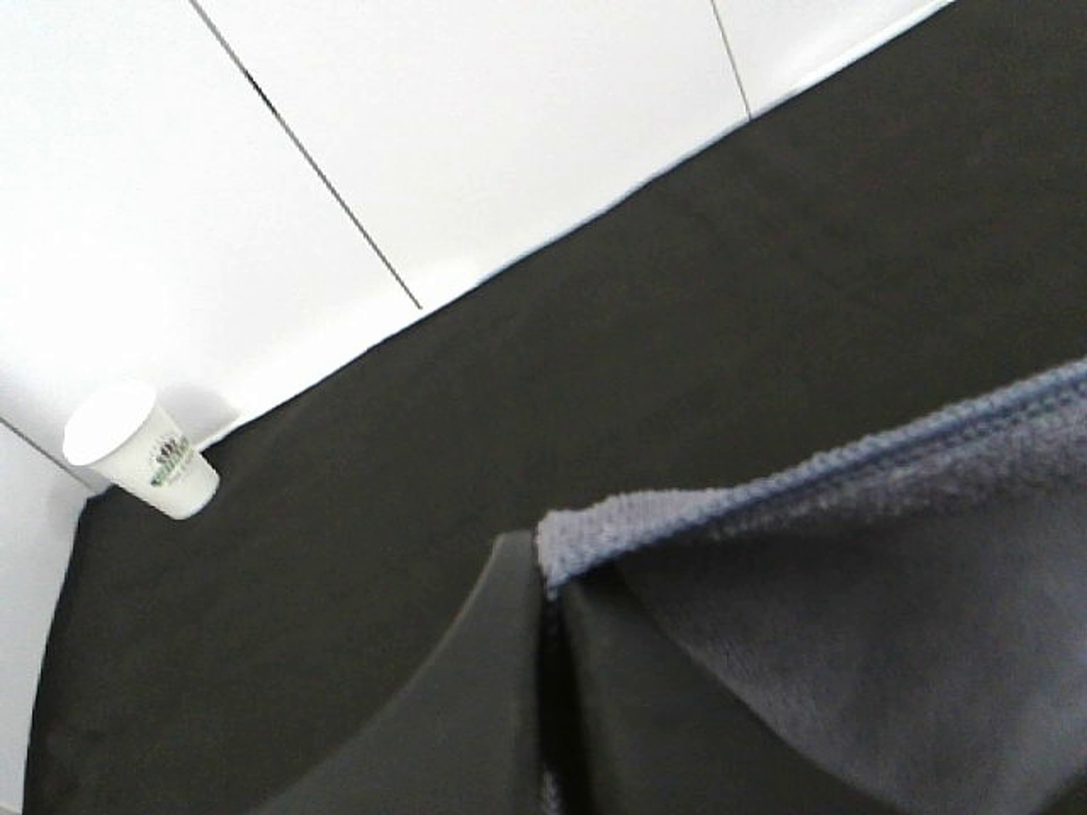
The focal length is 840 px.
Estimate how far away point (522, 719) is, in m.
0.073
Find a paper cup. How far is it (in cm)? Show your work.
Pixel: (146, 452)
Endpoints: (123, 490), (166, 411)
Size in the image = sqrt((166 - 123)**2 + (490 - 411)**2) = 90 px
True size ~ 8.2 cm
Depth = focal length * true size / size in the image = 840 * 8.2 / 90 = 76.5 cm
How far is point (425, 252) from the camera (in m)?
0.822
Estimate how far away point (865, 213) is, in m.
0.670
